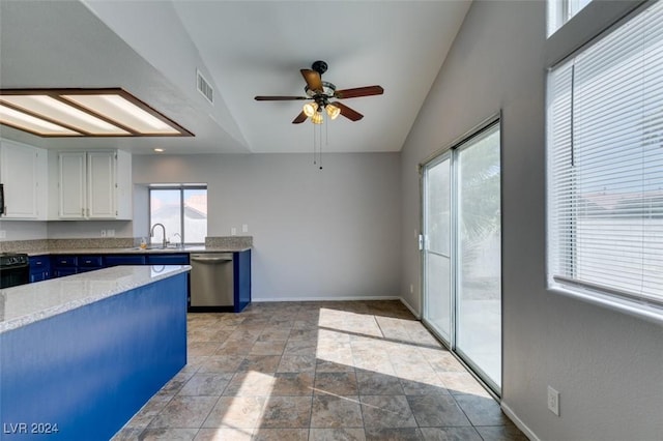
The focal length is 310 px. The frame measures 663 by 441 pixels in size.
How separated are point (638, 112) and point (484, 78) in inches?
52.6

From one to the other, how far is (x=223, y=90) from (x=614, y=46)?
3.42m

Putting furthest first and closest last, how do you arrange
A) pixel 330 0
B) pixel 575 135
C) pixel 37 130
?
pixel 37 130, pixel 330 0, pixel 575 135

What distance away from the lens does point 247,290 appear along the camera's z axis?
193 inches

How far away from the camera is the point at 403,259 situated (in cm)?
503

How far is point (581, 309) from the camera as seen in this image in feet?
4.84

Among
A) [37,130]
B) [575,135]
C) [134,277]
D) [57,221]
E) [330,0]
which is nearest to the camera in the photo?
[575,135]

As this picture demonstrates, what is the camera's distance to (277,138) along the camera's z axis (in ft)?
15.3

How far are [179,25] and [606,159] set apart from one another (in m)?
3.16

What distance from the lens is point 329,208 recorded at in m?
5.19

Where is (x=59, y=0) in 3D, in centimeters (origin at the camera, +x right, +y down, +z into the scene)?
(-138, -112, 158)

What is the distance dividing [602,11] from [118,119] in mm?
4024

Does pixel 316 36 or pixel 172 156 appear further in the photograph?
pixel 172 156

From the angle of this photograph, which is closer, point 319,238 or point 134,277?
point 134,277

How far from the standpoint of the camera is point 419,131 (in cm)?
416

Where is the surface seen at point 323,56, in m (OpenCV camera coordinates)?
(-0.08, -1.65, 3.12)

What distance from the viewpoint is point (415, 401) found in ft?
7.43

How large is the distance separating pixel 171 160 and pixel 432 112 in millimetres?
4052

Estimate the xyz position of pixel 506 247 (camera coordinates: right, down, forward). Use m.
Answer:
(1.19, 0.19, 2.12)

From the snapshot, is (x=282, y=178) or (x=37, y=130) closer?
(x=37, y=130)

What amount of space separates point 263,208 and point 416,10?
137 inches

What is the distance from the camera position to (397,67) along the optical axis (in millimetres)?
3342

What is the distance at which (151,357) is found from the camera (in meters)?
2.32
